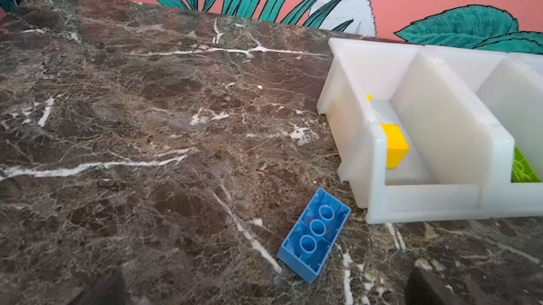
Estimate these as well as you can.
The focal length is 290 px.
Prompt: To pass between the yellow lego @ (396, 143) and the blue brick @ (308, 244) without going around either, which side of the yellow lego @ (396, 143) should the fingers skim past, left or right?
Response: left

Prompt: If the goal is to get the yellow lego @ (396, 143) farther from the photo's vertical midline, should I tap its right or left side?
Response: left

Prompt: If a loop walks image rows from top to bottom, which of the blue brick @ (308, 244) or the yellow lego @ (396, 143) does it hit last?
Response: the blue brick

